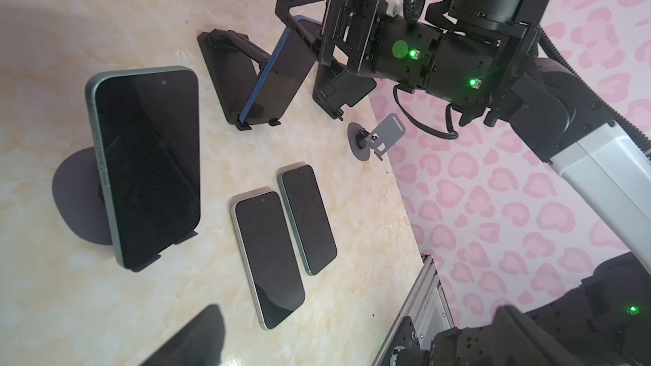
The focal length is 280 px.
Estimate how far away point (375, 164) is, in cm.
66.2
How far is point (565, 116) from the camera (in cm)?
21.3
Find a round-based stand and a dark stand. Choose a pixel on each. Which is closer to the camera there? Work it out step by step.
Round-based stand: pixel (355, 129), depth ~ 62.9 cm
Dark stand: pixel (76, 181), depth ~ 23.0 cm
Comparison: 23.0 < 62.9
Closer: dark stand
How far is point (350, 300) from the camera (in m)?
0.466
